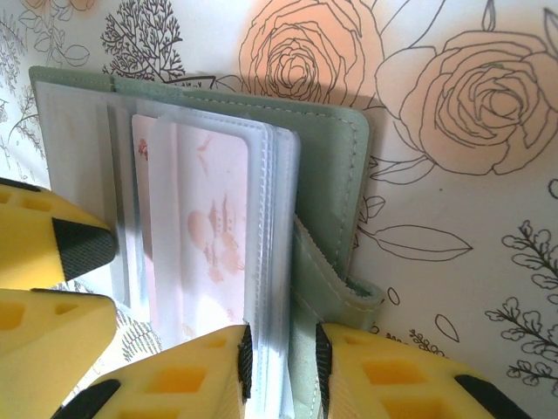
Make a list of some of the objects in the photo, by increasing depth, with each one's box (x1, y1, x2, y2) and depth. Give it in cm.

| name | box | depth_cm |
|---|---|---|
| green card holder | [30, 67, 383, 419] | 7.9 |
| pink card | [133, 115, 248, 340] | 9.4 |

